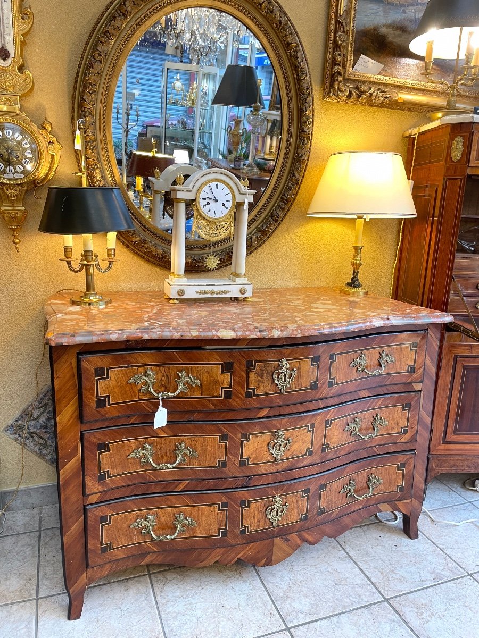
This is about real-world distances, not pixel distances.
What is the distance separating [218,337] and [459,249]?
4.39ft

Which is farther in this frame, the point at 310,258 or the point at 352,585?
the point at 310,258

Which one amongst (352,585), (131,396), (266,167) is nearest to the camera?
(131,396)

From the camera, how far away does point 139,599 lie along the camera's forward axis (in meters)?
1.54

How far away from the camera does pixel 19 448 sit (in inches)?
75.2

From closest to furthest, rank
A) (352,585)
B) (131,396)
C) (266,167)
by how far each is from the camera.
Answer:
(131,396)
(352,585)
(266,167)

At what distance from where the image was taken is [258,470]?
4.99 ft

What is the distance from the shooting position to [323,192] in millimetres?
1878

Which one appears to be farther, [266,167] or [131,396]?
[266,167]

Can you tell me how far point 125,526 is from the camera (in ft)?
4.76

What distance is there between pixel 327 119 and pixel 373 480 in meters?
1.52

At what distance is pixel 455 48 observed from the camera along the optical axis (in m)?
2.01

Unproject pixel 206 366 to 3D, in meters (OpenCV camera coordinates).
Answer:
(-0.10, 0.14, 1.40)

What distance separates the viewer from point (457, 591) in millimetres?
1630

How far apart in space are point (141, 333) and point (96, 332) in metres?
0.12

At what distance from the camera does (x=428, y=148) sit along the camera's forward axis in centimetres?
198

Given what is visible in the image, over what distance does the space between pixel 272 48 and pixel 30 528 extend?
2171mm

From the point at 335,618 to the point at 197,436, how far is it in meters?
0.76

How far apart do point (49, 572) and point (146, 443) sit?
0.69 meters

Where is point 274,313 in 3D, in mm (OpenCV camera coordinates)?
(122, -19, 1576)

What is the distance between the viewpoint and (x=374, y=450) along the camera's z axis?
5.72 ft

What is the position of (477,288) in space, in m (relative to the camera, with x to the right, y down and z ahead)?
(1.01, -0.13, 1.94)

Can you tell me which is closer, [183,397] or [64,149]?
[183,397]
